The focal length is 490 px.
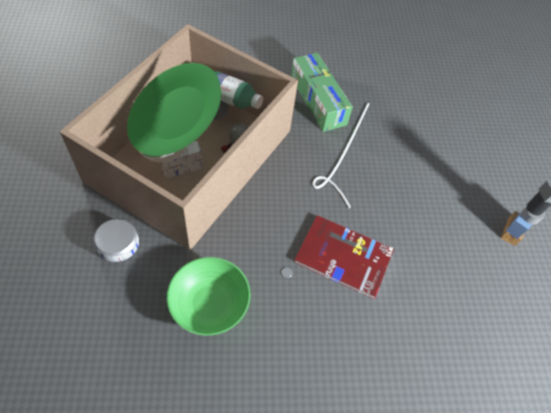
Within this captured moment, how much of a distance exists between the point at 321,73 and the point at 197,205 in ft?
1.707

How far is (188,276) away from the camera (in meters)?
0.974

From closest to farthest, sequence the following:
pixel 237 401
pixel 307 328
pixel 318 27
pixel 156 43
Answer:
pixel 237 401 < pixel 307 328 < pixel 156 43 < pixel 318 27

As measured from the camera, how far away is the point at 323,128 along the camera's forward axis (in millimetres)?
1220

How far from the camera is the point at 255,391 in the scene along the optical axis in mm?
894

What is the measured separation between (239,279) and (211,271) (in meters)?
0.062

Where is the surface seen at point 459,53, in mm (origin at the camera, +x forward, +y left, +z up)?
(1425, -531, 442)

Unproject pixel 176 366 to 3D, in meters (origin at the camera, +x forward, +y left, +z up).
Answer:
(0.905, 0.181, -0.295)

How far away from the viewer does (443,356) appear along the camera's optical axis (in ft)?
3.134

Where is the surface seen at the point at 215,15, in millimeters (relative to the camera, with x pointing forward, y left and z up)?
(1426, 173, 551)

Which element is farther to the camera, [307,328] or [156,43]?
[156,43]

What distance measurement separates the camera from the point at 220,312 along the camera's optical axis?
961mm

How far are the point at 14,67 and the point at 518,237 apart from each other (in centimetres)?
128.0

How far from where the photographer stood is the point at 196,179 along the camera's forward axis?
112.1 centimetres

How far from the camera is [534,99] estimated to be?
1351mm

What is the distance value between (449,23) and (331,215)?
803 millimetres

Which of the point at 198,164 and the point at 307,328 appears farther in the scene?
the point at 198,164

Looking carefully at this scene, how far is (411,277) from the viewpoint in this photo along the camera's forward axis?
1038 millimetres

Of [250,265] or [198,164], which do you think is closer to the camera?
[250,265]

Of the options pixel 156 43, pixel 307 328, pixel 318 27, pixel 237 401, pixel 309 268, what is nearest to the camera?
pixel 237 401

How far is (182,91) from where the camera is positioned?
1.040 metres

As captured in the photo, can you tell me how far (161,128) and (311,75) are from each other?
42.3cm

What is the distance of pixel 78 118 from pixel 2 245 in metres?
0.305
